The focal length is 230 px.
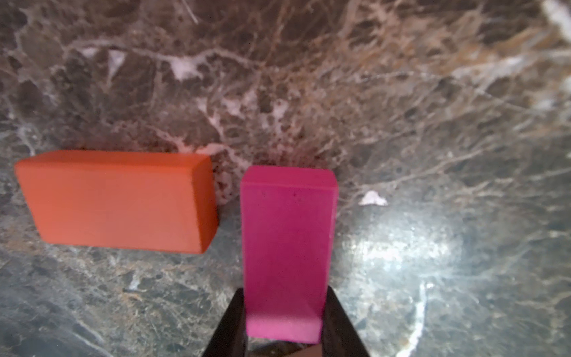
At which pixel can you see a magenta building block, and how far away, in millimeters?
[287,240], 72 millimeters

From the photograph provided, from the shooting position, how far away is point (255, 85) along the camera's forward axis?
70 mm

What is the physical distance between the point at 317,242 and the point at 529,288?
0.283ft

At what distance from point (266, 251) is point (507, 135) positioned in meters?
0.082

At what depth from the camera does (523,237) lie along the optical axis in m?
0.081

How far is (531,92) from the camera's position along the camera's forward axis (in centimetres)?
6.5

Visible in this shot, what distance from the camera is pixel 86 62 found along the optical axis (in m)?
0.072

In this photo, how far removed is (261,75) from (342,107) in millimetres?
27

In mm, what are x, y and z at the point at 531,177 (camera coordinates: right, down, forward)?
(79, 0, 74)

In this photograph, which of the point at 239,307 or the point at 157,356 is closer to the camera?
the point at 239,307

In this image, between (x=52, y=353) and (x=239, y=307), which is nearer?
(x=239, y=307)

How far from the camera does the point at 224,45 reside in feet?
0.220

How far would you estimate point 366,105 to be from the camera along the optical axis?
0.229ft

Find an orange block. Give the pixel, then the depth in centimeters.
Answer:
[115,201], 7.2 centimeters

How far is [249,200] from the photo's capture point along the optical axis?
0.068 m

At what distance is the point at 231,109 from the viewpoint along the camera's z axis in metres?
0.074

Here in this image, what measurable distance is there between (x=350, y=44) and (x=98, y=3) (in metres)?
0.076

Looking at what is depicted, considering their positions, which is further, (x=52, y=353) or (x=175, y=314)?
(x=52, y=353)

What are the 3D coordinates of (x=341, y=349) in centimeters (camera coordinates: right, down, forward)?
(1.6, 4.4, 6.5)
